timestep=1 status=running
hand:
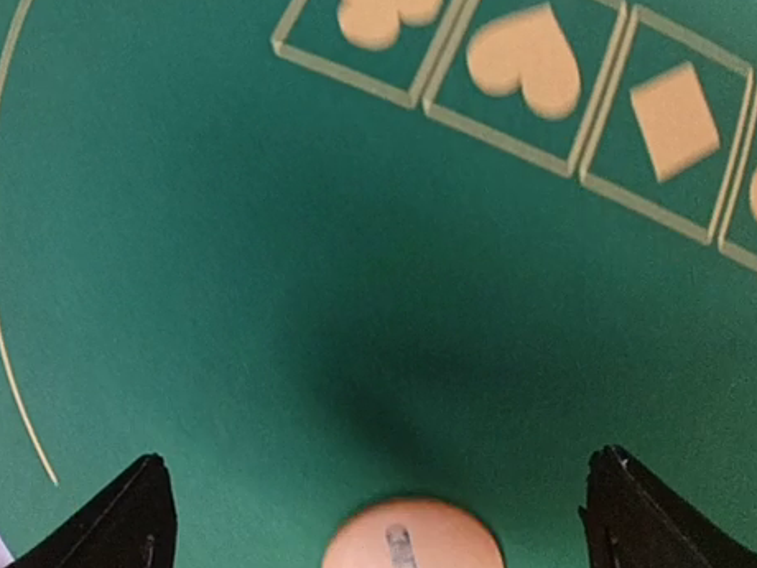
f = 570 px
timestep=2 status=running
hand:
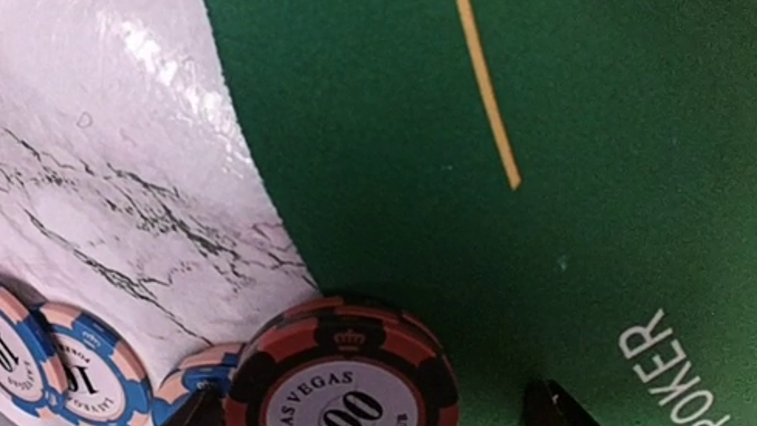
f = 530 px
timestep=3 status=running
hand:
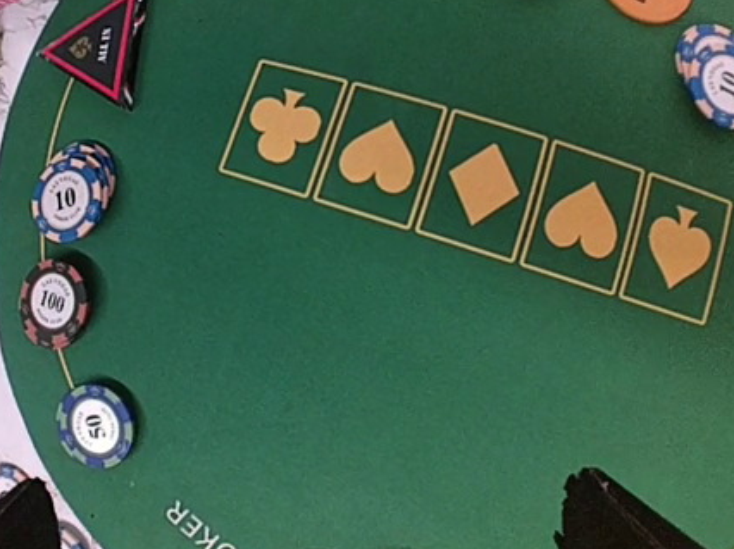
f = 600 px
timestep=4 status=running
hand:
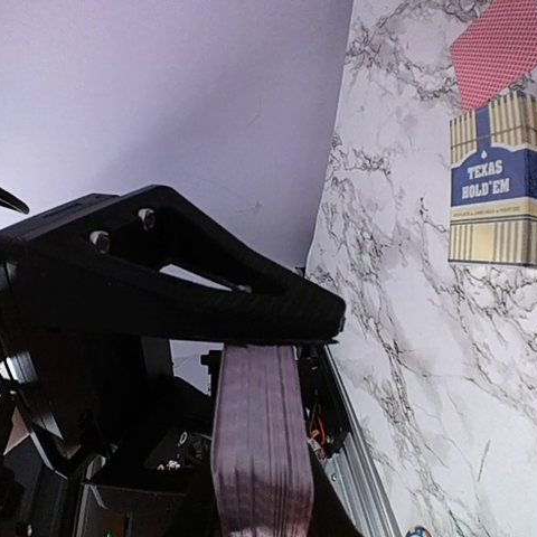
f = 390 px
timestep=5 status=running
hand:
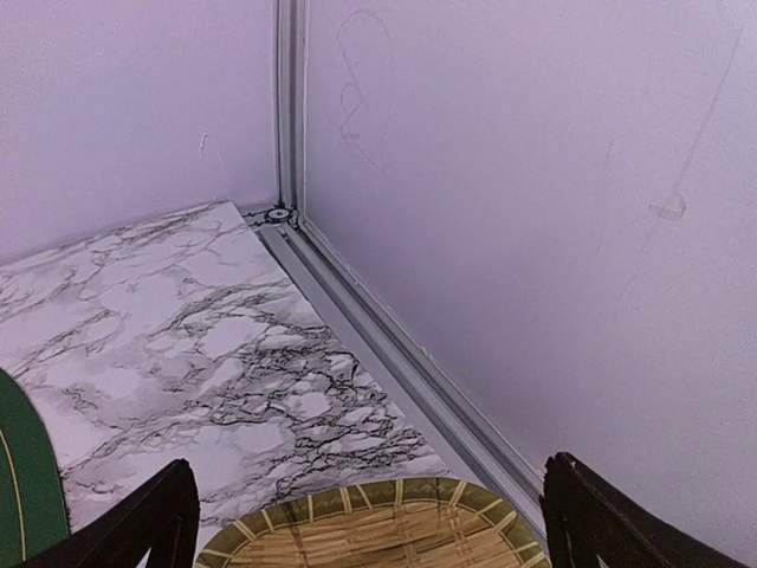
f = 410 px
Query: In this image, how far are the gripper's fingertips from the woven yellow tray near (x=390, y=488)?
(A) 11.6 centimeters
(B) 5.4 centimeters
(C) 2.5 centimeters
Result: A
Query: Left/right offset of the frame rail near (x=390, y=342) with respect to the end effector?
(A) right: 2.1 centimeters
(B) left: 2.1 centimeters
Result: A
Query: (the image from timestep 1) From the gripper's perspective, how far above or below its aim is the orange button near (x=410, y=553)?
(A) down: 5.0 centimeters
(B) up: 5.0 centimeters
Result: A
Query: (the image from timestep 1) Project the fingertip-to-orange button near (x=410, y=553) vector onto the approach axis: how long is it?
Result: 1.3 centimeters
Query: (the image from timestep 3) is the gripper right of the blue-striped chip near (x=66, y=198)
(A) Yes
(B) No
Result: A
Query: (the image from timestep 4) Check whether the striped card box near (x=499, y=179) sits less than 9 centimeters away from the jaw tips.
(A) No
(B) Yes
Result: A
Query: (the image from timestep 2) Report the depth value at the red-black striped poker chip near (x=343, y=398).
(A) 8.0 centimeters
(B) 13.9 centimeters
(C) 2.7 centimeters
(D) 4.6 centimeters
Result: A
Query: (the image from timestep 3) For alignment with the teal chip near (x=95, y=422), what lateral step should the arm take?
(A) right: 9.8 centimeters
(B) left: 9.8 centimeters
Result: B
